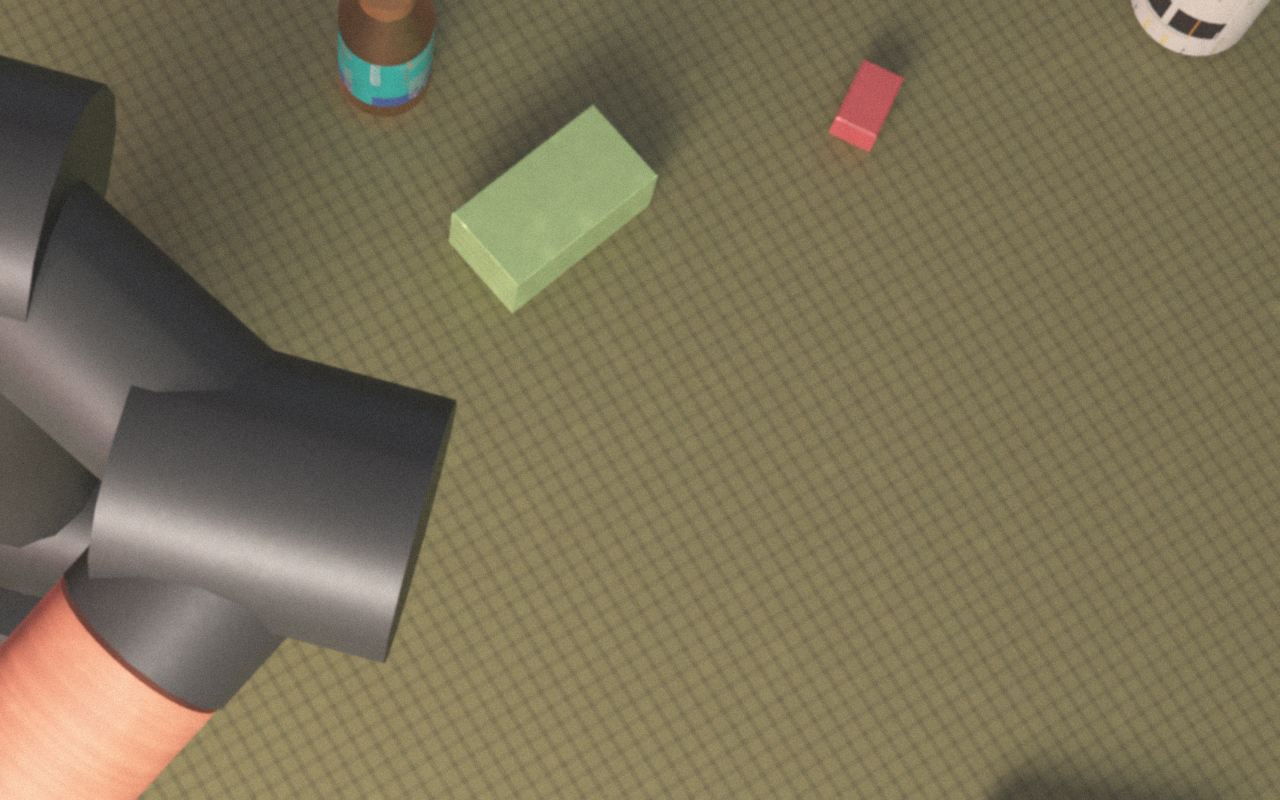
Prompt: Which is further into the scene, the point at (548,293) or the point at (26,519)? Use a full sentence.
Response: Checking the point at (548,293) against the point at (26,519), the farther from the camera turns out to be the point at (548,293).

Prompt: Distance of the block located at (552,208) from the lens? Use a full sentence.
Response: The distance between the camera and the block located at (552,208) comes out to 1.39 m.

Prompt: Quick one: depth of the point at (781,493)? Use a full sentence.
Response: The distance between the camera and the point at (781,493) comes out to 1.40 m.

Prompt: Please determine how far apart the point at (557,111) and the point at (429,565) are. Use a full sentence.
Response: Going straight from the point at (557,111) to the point at (429,565) covers 0.27 m.

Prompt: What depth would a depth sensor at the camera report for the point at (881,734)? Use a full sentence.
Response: The picture puts the point at (881,734) at a depth of 1.37 m.

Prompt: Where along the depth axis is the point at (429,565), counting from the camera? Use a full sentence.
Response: The picture puts the point at (429,565) at a depth of 1.37 m.

